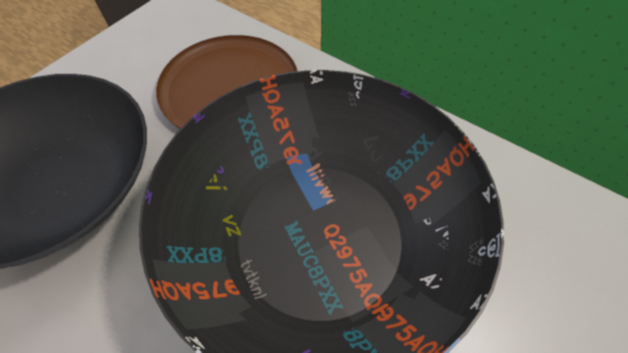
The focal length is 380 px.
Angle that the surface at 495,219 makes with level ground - 75°
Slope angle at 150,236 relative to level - 72°
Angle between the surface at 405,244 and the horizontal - 43°
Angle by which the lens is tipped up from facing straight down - 32°
